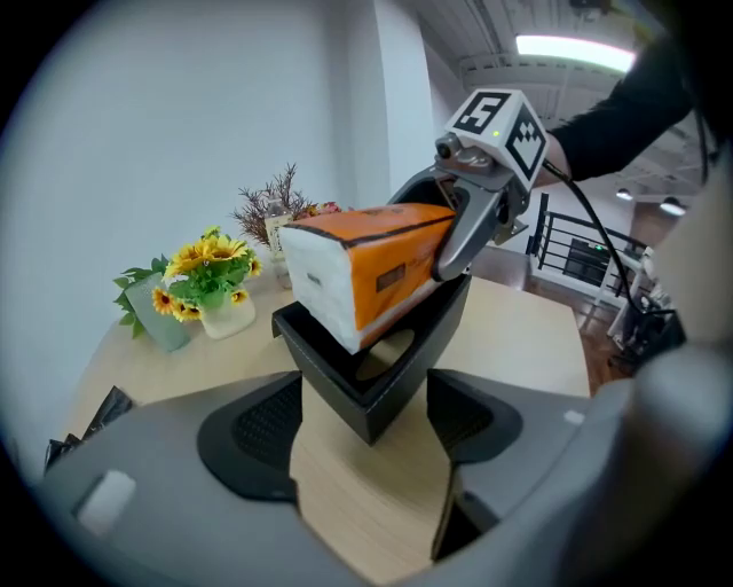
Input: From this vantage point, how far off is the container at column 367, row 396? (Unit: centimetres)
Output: ~8.9 cm
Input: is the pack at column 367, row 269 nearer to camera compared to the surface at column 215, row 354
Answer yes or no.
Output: Yes
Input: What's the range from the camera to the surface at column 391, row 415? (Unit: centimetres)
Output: ~12.7 cm
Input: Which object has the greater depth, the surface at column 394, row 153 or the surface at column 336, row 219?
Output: The surface at column 394, row 153
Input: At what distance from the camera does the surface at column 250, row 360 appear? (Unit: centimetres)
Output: ~22.0 cm
